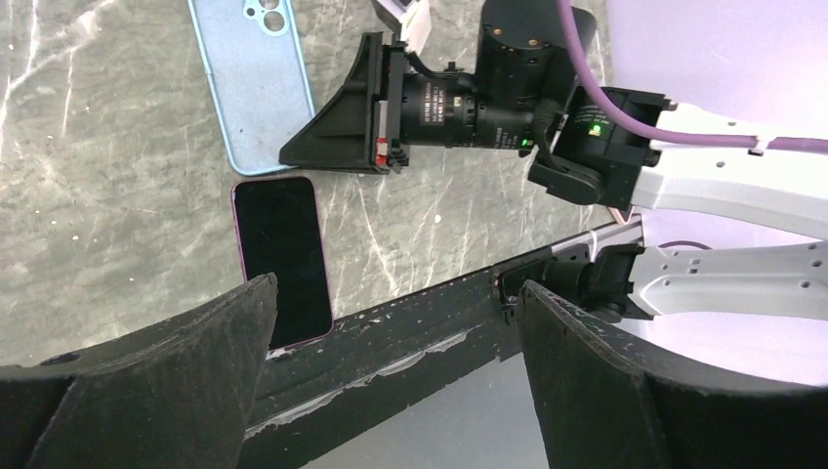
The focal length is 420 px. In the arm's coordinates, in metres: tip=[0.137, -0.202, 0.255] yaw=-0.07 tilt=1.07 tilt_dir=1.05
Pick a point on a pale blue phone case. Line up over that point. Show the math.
Pale blue phone case: pixel (248, 44)
Going straight down, the gripper lands at: (217, 261)
Offset right in the picture ~ 0.020 m
Offset up in the picture ~ 0.183 m
Picture right, in the arm's axes = (cos(yaw), sin(yaw)) = (cos(-0.07), sin(-0.07)) = (0.998, -0.070)
Picture up, in the arm's axes = (-sin(yaw), cos(yaw)) = (0.070, 0.998)
Move = offset right * picture right + offset up * picture up = 0.020 * (0.998, -0.070) + 0.183 * (0.070, 0.998) = (0.033, 0.181) m
Target = tip + move = (0.137, -0.202) + (0.033, 0.181) = (0.170, -0.021) m
Distance to move = sqrt(0.033**2 + 0.181**2) = 0.184 m
Lined up already (within 0.02 m)? 0.184 >= 0.02, so no
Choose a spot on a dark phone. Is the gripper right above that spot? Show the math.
Dark phone: pixel (274, 202)
Going straight down, the gripper lands at: (217, 261)
Offset right in the picture ~ 0.044 m
Offset up in the picture ~ 0.050 m
Picture right, in the arm's axes = (cos(yaw), sin(yaw)) = (cos(-0.07), sin(-0.07)) = (0.998, -0.070)
Picture up, in the arm's axes = (-sin(yaw), cos(yaw)) = (0.070, 0.998)
Move = offset right * picture right + offset up * picture up = 0.044 * (0.998, -0.070) + 0.050 * (0.070, 0.998) = (0.047, 0.047) m
Target = tip + move = (0.137, -0.202) + (0.047, 0.047) = (0.184, -0.155) m
Distance to move = sqrt(0.047**2 + 0.047**2) = 0.066 m
Lined up (within 0.02 m)? 0.066 >= 0.02, so no
